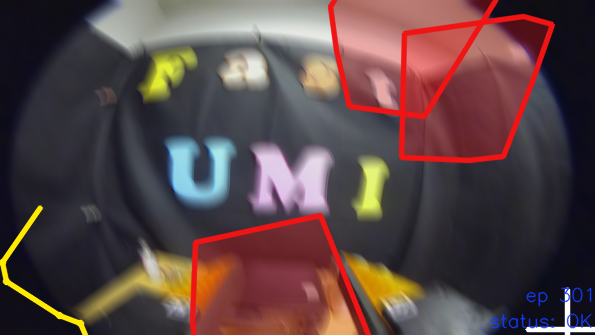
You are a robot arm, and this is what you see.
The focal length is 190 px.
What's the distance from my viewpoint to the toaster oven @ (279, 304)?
0.312 m

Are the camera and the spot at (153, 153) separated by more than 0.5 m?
yes

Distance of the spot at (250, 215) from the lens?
0.816 m

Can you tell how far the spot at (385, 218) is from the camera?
0.910 m

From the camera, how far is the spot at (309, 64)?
0.904 m

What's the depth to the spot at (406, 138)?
0.961 m

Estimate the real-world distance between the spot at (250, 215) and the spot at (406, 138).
0.941 m

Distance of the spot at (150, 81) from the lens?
0.770 m

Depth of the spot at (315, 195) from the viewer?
0.862 m

